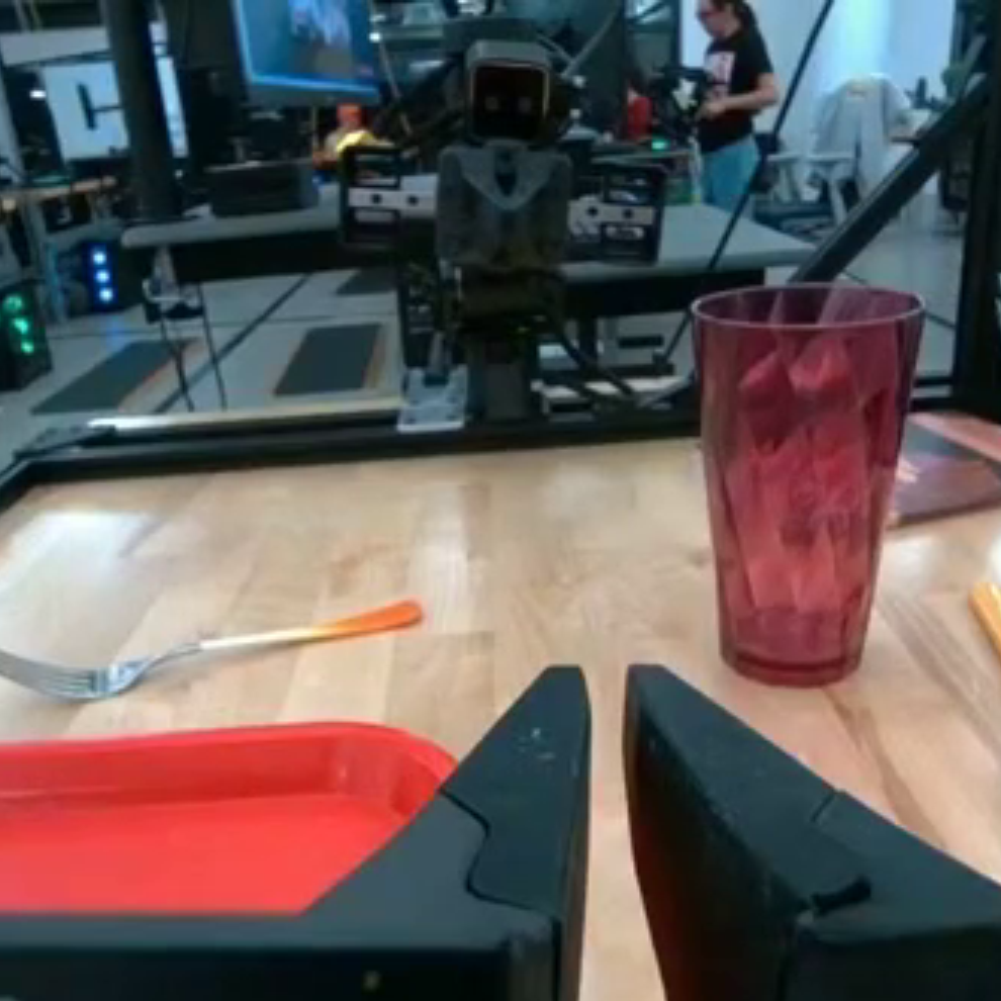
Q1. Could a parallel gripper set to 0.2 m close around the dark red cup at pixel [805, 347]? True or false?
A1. True.

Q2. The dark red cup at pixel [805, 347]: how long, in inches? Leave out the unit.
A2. 6.9

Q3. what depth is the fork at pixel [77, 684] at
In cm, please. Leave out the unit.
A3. 47.1

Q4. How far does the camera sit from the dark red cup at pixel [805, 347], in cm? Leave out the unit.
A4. 36.8

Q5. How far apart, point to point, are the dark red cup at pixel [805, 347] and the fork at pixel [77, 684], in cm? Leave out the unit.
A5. 36.3

